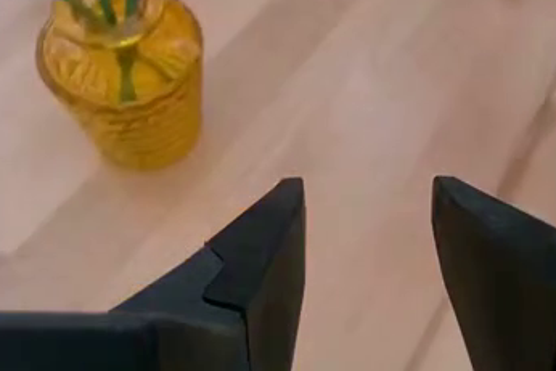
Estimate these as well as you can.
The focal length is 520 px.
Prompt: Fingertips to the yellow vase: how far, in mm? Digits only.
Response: 146

